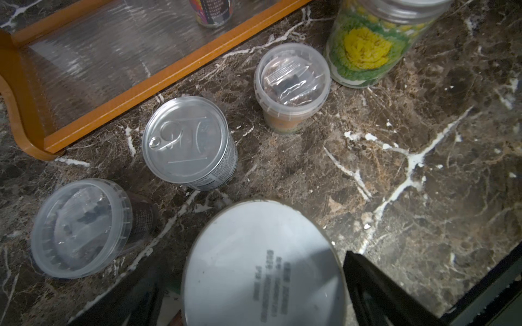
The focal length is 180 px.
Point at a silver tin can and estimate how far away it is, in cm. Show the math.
Location: (189, 147)
Edges: (180, 183), (204, 98)
Size in the image = √((204 − 180)² + (183 − 98)²) = 88 px
Actual size ≈ 7.4 cm
Depth = focal length × actual size / size in the image = 180 × 7.4 / 88 = 15.1 cm
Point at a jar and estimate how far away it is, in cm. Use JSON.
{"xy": [378, 27], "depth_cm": 15.8}
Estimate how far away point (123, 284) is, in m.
0.07
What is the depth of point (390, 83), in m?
0.23
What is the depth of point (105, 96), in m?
0.24
